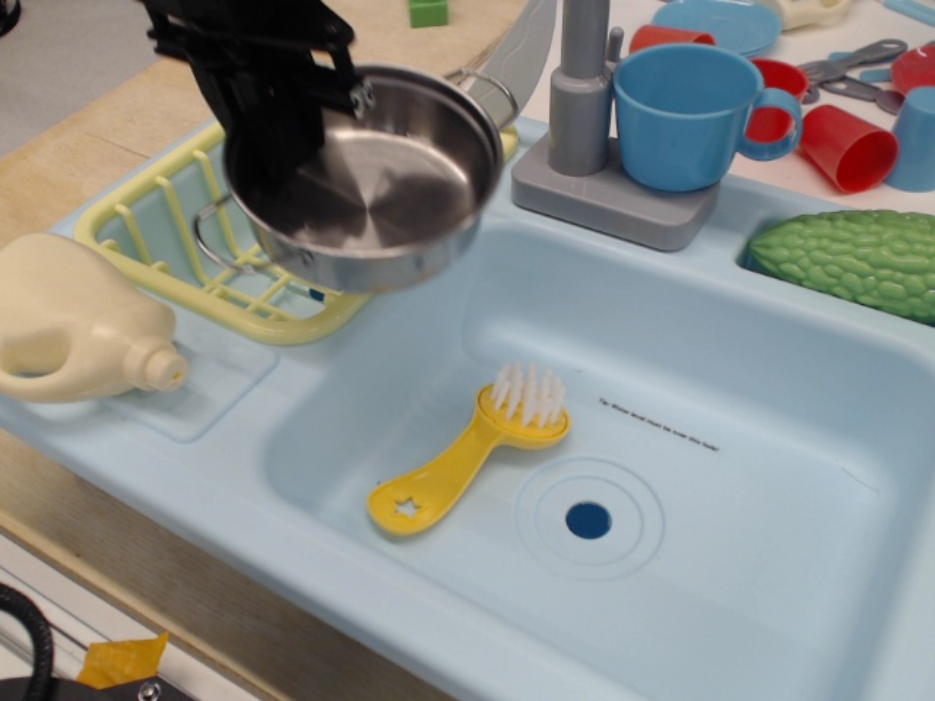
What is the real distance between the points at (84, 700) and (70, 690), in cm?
0.6
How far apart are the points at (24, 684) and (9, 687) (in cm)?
0.4
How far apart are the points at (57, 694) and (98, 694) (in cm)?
1.2
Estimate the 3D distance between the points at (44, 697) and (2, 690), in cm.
1.4
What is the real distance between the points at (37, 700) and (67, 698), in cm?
0.9
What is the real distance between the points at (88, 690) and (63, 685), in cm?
0.8
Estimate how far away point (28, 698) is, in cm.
26.2
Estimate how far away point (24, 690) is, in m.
0.264
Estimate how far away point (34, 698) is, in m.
0.262
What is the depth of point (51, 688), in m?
0.264
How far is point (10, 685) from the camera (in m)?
0.265
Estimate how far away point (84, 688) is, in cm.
26.4
